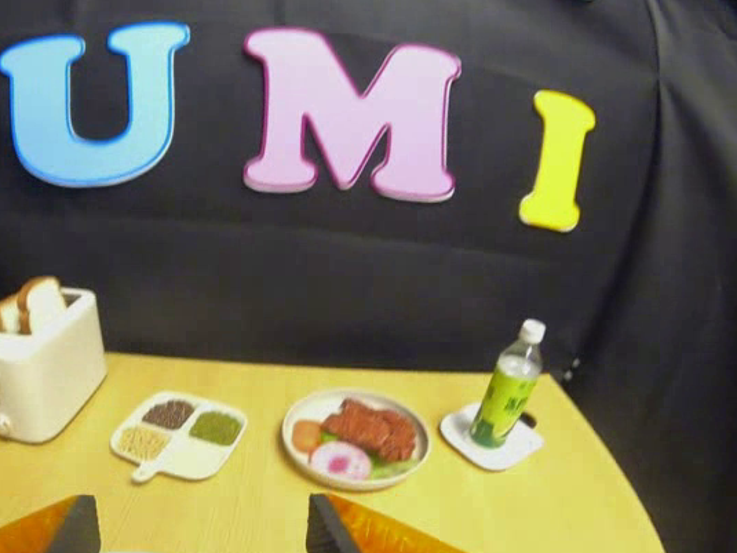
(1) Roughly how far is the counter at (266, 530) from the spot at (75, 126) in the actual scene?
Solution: Approximately 70.9 cm
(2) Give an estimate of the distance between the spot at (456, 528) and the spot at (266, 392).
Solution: Approximately 38.7 cm
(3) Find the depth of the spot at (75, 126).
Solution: Approximately 56.5 cm
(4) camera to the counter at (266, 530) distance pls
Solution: Approximately 40.2 cm
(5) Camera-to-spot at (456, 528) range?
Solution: Approximately 44.7 cm
